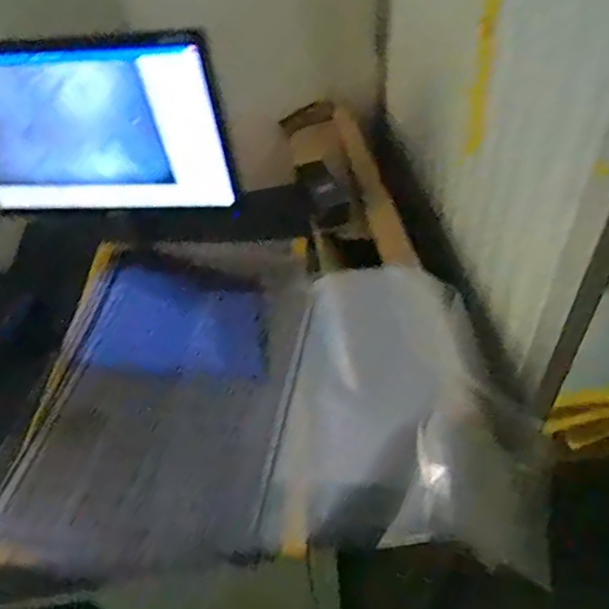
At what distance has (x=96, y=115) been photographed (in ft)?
2.73

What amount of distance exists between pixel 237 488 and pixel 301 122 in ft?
2.80

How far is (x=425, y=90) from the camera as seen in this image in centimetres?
117.1

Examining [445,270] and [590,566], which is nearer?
[590,566]

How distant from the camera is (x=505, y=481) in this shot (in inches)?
27.99

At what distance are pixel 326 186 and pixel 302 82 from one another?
62.8cm

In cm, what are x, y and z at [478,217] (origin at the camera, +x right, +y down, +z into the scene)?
(27.2, -13.7, 87.7)

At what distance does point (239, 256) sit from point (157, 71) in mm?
357

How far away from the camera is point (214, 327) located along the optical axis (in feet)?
2.92

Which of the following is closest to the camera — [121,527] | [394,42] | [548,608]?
[548,608]

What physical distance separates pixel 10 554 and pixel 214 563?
23.9 cm

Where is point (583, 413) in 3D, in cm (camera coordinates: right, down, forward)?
(47.7, 18.7, 96.1)

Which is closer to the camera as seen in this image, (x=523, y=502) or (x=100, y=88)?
(x=523, y=502)

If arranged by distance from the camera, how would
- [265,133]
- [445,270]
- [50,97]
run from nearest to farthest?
[50,97]
[445,270]
[265,133]

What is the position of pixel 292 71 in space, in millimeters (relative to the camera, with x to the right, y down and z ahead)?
(-32, -606, 1462)

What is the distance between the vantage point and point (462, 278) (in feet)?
3.16

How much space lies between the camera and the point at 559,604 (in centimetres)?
59.2

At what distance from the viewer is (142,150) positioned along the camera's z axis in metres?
0.87

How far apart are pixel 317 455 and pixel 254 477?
0.09 meters

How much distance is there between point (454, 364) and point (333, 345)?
0.17 meters

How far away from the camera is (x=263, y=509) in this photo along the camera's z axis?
691mm

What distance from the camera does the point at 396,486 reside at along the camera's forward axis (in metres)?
0.65

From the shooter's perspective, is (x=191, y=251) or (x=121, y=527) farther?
(x=191, y=251)
